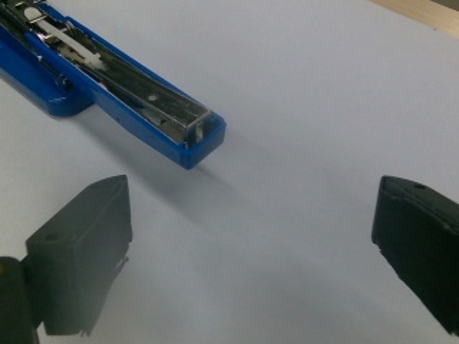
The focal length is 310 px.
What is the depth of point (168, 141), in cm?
12.0
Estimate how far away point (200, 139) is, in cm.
12.1
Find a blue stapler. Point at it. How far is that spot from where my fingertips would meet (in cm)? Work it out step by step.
Where the fingertips would meet: pixel (247, 189), depth ≈ 11.2 cm
Blue stapler: pixel (71, 70), depth ≈ 14.7 cm
Ahead = object depth - fingertip depth = 14.7 - 11.2 = 3.5 cm
Right of the fingertips ≈ -8.1 cm
Down from the fingertips ≈ -5.4 cm
Straight-line distance = √(ahead² + right² + down²) = √(3.5² + (-8.1)² + (-5.4)²) = 10.3 cm
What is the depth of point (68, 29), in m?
0.160
